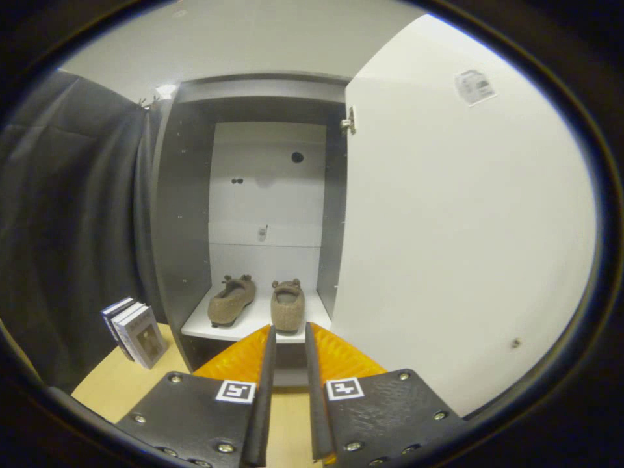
**Question:** In this picture, how far from the camera is the shoe cabinet at (182, 221)? Tell me briefly.
**Answer:** I'd estimate 41.6cm.

**Question:** Would the surface at (133, 149) be farther from the viewpoint than the white cabinet door at (455, 247)?
**Answer:** yes

**Question:** Find the depth of the surface at (278, 298). Tell me briefly.
**Answer:** About 48.8cm.

**Question:** what is distance between the surface at (136, 309) and the white cabinet door at (455, 247)
Tell me briefly.
**Answer:** It comes to 79.6cm.

**Question:** What's the camera depth reading for the surface at (224, 236)? Tell me briefly.
**Answer:** It's about 60.8cm away.

**Question:** Could you estimate how far the surface at (246, 173) is from the camera? Tell me briefly.
**Answer:** The camera is 59.3cm from the surface at (246, 173).

